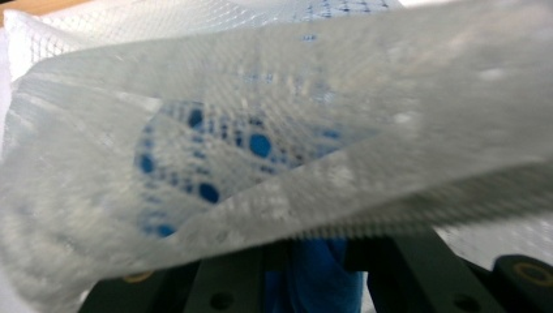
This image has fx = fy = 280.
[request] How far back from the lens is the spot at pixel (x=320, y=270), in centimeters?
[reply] 8.0
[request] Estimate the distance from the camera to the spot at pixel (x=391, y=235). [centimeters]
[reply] 6.8
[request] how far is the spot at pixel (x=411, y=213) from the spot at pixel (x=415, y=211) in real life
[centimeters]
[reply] 0.1
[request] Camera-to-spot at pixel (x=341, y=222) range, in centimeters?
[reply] 7.6
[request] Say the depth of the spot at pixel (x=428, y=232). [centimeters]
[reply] 6.8
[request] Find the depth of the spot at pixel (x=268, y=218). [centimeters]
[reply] 7.8
